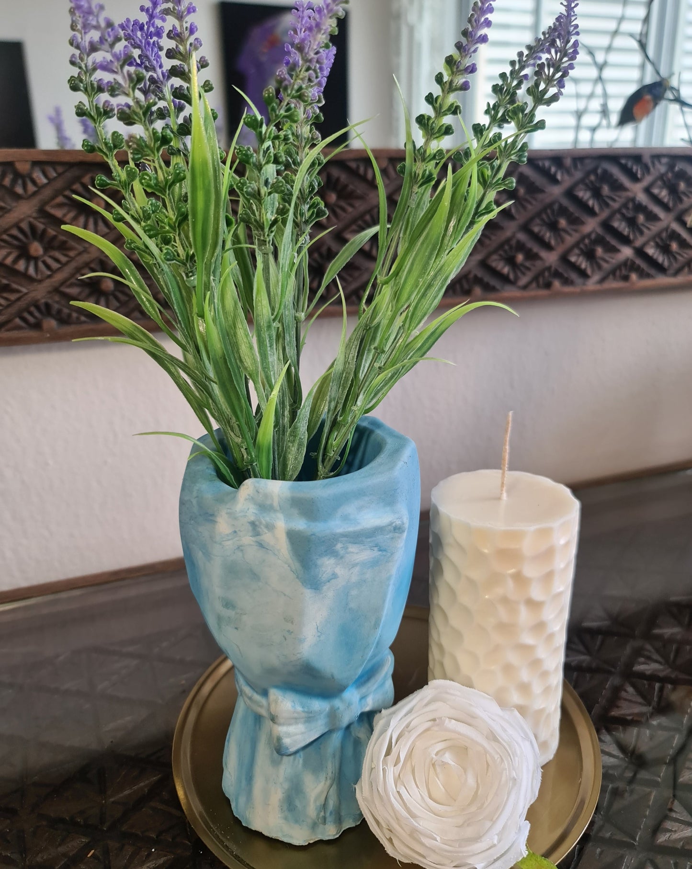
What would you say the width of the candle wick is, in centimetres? 0.3 cm
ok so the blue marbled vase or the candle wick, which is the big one the blue marbled vase
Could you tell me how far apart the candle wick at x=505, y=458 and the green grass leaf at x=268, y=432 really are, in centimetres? 12.0 cm
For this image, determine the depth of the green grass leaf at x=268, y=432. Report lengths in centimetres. 32.6 cm
